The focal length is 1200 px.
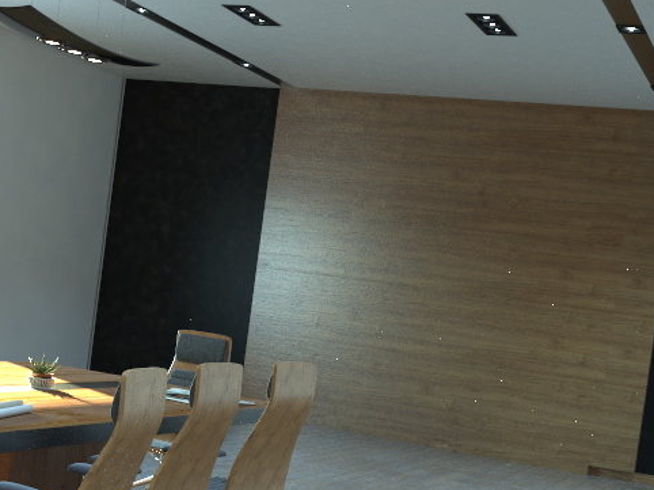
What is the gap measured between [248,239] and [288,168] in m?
0.94

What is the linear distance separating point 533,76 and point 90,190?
18.3ft

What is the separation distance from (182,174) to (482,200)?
366 centimetres

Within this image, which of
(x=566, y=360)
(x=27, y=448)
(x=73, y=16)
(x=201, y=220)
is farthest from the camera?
(x=201, y=220)

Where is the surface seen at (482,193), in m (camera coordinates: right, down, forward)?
(1.63, -0.54, 12.75)

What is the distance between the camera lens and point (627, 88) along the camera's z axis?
11.3 metres

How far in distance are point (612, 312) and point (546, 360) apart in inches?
32.5

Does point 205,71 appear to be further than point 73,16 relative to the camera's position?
Yes

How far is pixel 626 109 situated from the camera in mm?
12284

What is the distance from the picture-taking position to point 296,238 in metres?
13.5

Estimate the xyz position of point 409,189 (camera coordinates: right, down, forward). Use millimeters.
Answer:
(883, -592, 13059)

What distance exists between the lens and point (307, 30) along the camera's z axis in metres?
10.6

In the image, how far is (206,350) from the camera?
769 centimetres

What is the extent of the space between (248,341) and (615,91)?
16.0 feet

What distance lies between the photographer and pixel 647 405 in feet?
39.5

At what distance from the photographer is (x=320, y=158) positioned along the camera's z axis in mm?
13474

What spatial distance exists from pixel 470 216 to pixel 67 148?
461cm

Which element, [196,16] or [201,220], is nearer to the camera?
[196,16]

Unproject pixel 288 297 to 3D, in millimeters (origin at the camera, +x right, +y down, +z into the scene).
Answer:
(-434, 596, 13472)

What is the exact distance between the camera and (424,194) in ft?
42.6

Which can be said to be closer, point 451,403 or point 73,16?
point 73,16

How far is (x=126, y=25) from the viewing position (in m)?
11.4

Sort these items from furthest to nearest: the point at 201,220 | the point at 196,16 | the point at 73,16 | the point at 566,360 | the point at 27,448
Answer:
the point at 201,220 > the point at 566,360 > the point at 73,16 > the point at 196,16 > the point at 27,448
